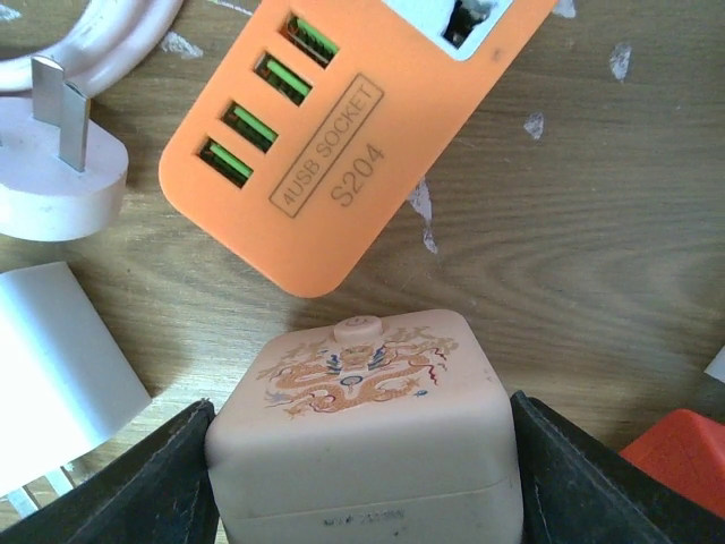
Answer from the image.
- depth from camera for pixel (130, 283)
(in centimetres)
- 13.3 centimetres
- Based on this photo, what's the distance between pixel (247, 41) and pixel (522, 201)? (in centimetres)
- 8.1 centimetres
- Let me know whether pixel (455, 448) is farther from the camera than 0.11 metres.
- no
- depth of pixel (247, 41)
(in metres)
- 0.090 metres
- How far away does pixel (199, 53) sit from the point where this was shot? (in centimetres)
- 12.2 centimetres
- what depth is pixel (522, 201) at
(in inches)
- 4.9 inches
